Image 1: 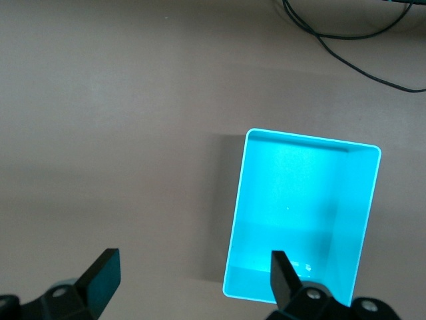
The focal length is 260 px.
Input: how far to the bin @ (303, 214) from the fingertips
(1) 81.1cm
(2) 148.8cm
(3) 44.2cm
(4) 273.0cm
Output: (3) 44.2cm
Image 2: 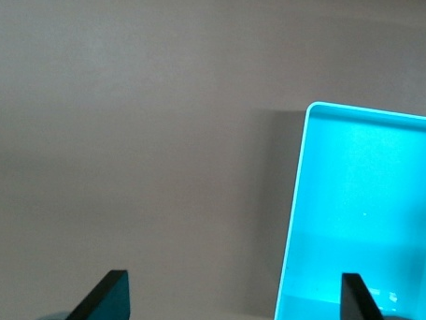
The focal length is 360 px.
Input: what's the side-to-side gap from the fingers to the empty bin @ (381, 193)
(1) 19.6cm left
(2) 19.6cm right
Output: (2) 19.6cm right
